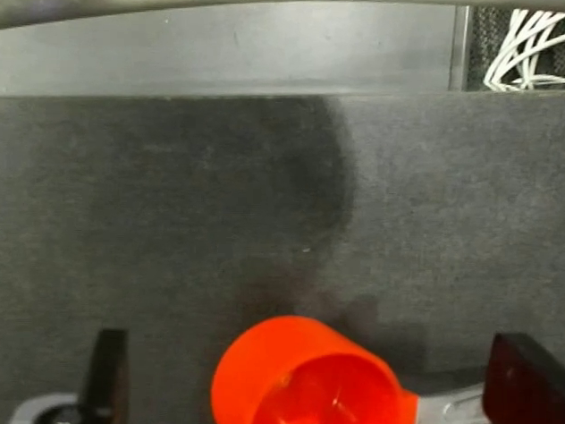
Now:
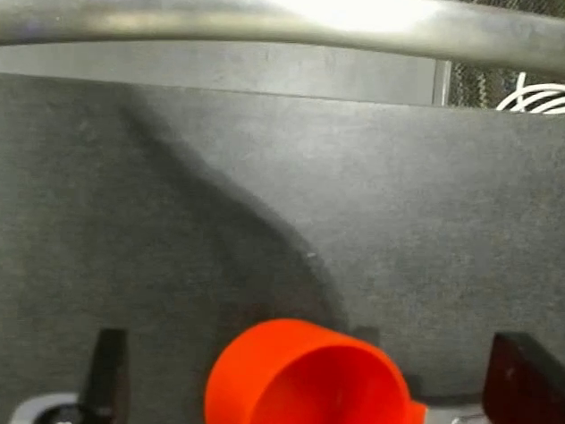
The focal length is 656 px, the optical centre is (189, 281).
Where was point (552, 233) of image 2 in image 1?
[548, 212]
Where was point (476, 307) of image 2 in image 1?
[471, 288]
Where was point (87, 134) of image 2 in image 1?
[78, 151]
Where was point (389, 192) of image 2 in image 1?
[381, 184]
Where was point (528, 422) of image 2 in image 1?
on the gripper
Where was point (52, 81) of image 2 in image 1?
[38, 102]
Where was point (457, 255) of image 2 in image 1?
[451, 240]
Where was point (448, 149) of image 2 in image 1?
[439, 137]
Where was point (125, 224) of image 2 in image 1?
[124, 234]
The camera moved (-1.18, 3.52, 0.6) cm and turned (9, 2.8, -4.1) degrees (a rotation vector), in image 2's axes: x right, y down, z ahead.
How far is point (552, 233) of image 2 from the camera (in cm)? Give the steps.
Same point in image 1: (548, 212)
Lens distortion: small
With the camera's turn undone = (548, 212) rotated by (-9, -2.8, 4.1) degrees = (507, 340)
Disparity in y = 340 - 233 = 107 px
Pixels from centre = 340 - 281 = 59 px
Depth = (focal length * move down - pixels from centre * move ahead) / disparity = (656 * 3.52 - 59 * 0.6) / 107 = (2309.12 - 35.4) / 107 = 2273.72 / 107 = 21.2 cm
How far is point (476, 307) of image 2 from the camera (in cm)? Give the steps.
Same point in image 1: (471, 288)
Lens distortion: small
With the camera's turn undone = (471, 288) rotated by (-9, -2.8, 4.1) degrees = (433, 410)
Disparity in y = 410 - 307 = 103 px
Pixels from centre = 410 - 281 = 129 px
Depth = (focal length * move down - pixels from centre * move ahead) / disparity = (656 * 3.52 - 129 * 0.6) / 103 = (2309.12 - 77.4) / 103 = 2231.72 / 103 = 21.7 cm
